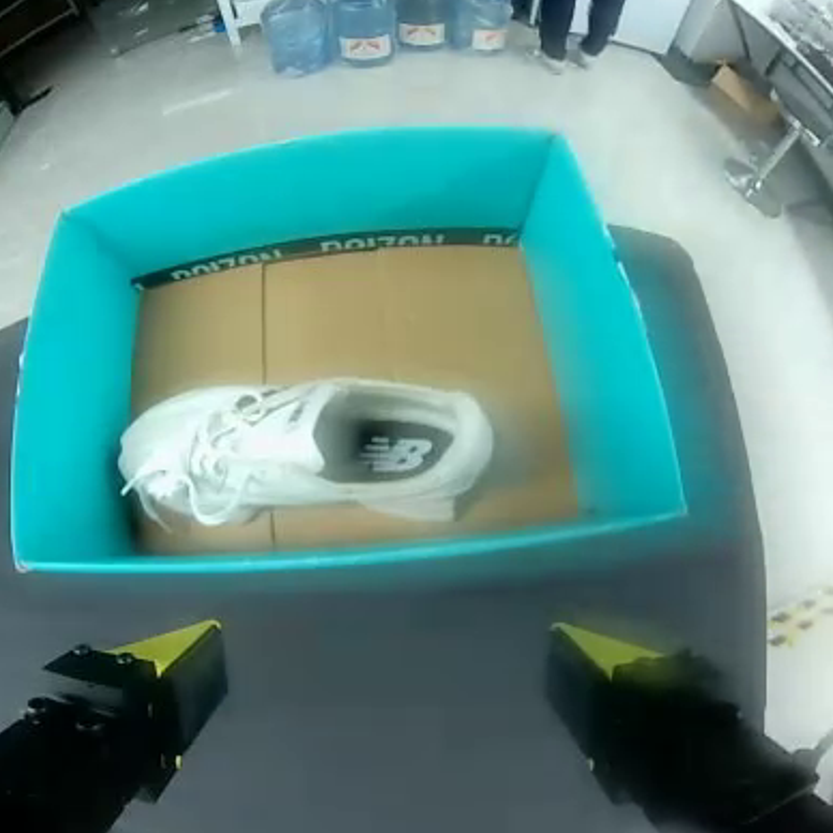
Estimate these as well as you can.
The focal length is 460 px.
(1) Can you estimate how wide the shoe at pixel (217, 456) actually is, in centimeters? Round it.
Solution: I'd put it at 7 cm.
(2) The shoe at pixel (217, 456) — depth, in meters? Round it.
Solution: Estimated at 0.28 m.
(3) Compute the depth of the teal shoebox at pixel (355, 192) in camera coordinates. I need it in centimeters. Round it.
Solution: I'd say 32 cm.
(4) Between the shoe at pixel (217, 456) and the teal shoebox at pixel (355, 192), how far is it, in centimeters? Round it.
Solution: About 23 cm apart.
